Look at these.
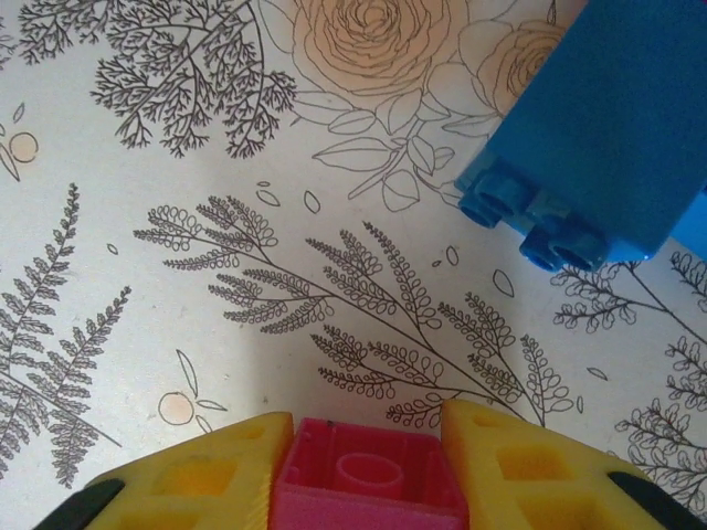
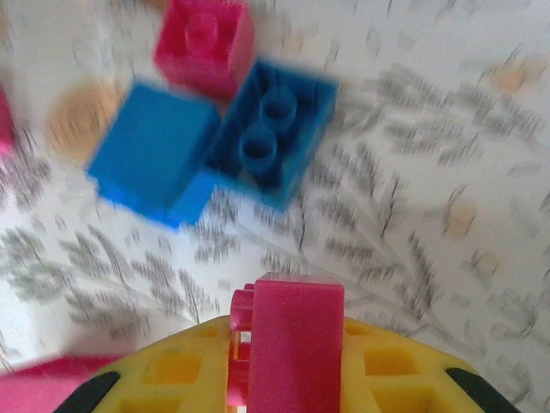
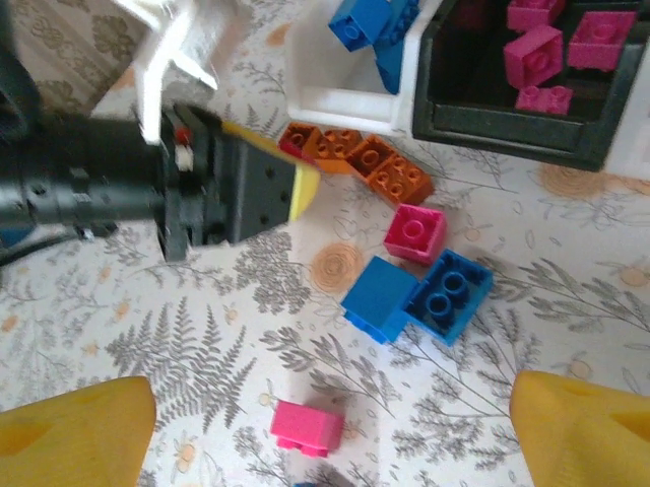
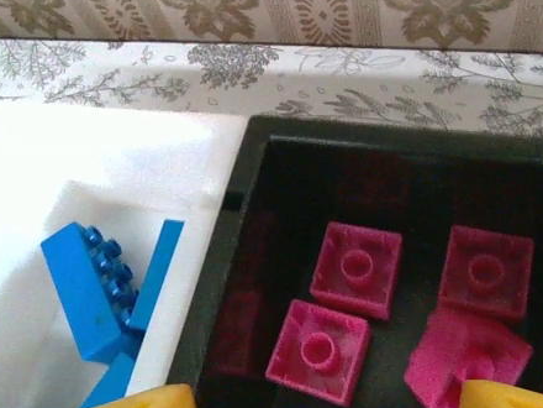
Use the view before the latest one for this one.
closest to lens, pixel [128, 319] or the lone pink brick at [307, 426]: the lone pink brick at [307, 426]
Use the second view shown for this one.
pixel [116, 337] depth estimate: 12.8 centimeters
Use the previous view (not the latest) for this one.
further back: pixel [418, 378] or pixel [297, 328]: pixel [297, 328]
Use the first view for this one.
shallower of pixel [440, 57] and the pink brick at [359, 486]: the pink brick at [359, 486]
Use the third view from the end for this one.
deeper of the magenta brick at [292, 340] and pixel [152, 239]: pixel [152, 239]
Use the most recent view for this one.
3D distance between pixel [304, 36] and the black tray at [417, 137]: 17.7 centimeters
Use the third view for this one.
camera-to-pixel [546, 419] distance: 8.0 centimeters
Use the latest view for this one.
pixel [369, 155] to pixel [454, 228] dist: 5.5 centimeters
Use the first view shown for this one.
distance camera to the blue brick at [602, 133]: 6.7 centimeters
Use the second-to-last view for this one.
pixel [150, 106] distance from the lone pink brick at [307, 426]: 18.3 centimeters
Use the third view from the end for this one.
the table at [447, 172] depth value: 12.8 centimeters
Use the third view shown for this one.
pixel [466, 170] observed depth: 28.8 centimeters
